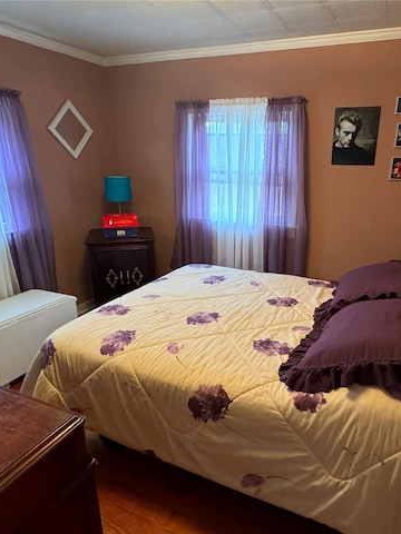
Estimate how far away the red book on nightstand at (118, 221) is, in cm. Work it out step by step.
Opposite edges: (102, 220), (138, 220)
Physical span ≈ 34.3 cm
Apparent span = 138 - 102 = 36 px
Focal length ≈ 350 px
Distance = focal length * physical span / apparent span = 350 * 34.3 / 36 = 333.5 cm
